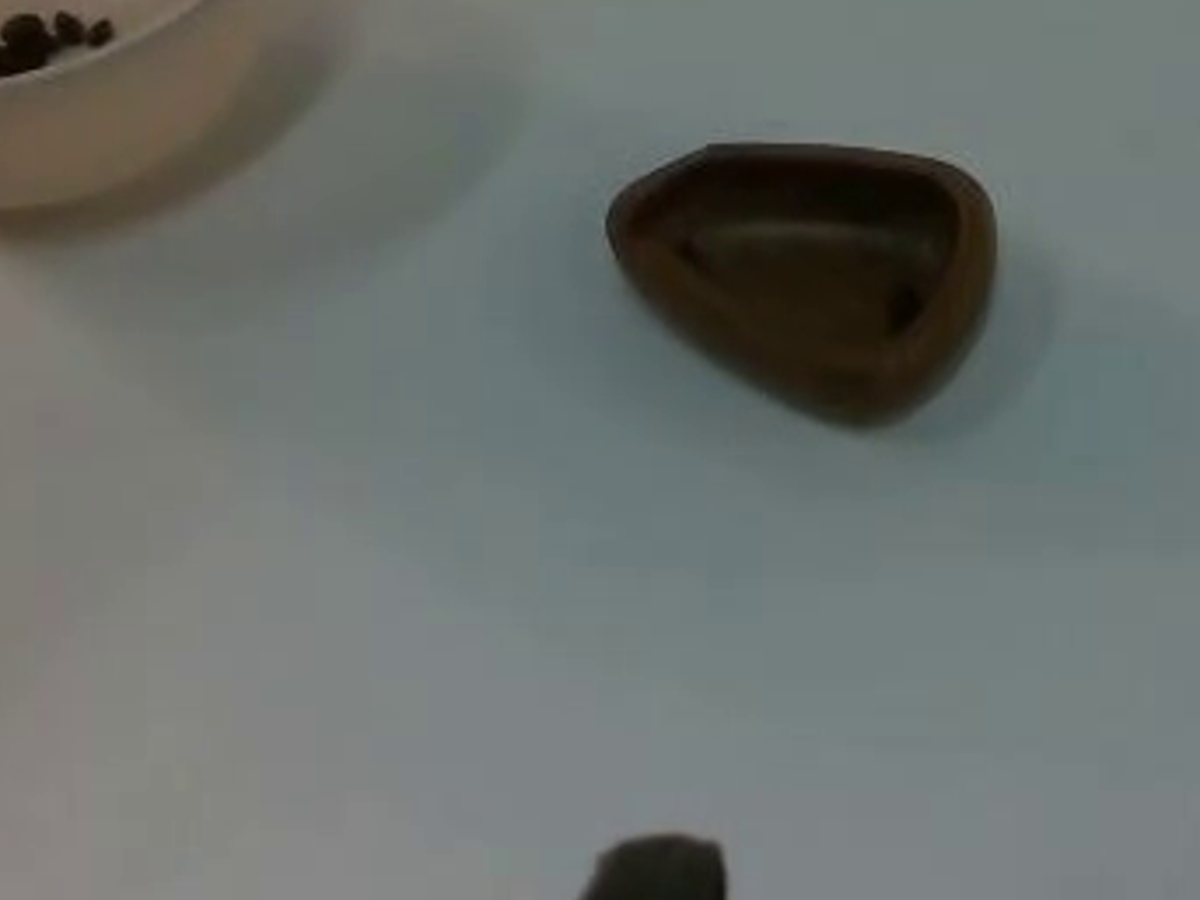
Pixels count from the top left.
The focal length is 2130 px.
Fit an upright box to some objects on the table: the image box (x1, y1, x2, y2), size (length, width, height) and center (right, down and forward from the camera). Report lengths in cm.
1. brown wooden bowl: [609, 144, 997, 424], [9.1, 6.8, 2.7], [4.6, -3.8, 50.6] cm

